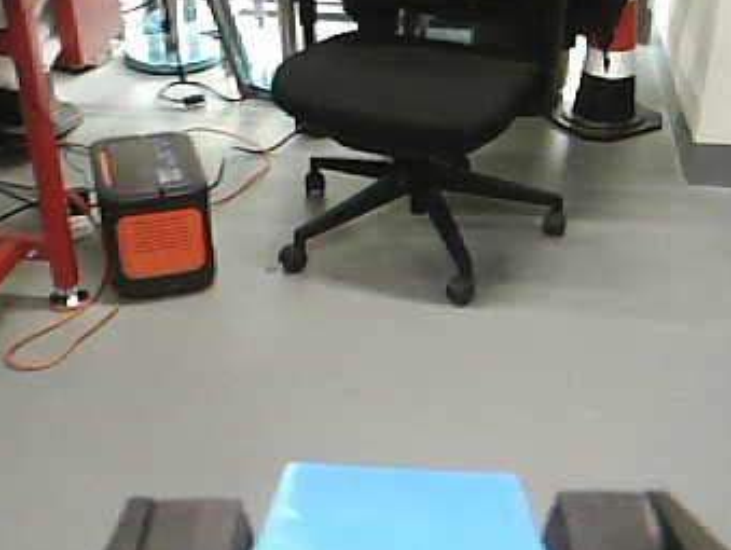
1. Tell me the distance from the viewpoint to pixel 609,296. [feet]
7.3
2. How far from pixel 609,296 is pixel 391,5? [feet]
2.7
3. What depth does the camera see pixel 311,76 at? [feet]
7.2
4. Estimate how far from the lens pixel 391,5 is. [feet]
7.9
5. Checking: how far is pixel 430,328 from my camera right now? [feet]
7.0
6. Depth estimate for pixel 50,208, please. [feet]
6.9
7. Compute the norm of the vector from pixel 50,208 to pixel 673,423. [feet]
4.1
